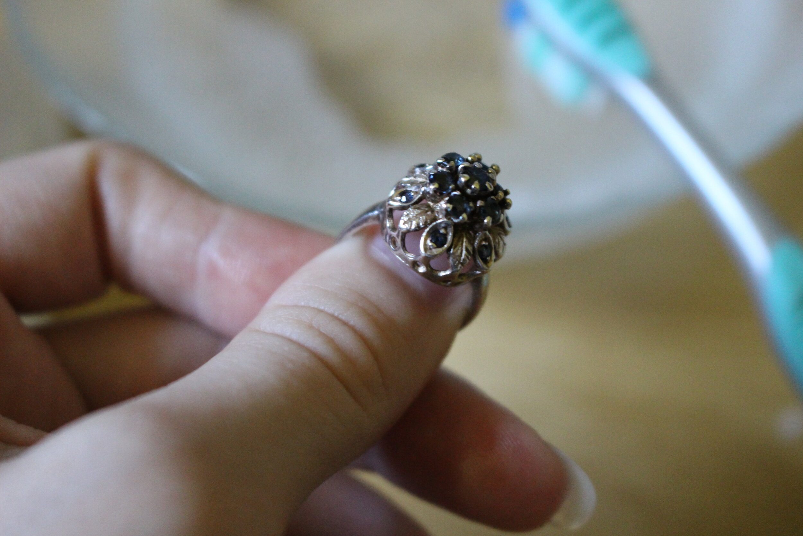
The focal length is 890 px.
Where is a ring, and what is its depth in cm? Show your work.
Location: (445, 222)
Opposite edges: (384, 199), (503, 244)
Apparent span = √((503 - 384)² + (244 - 199)²) = 127 px
Physical span ≈ 1.7 cm
Depth = focal length · physical span / apparent span = 890 · 1.7 / 127 = 11.9 cm
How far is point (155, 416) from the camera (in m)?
0.099
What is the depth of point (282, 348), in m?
0.113
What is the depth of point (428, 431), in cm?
14.7
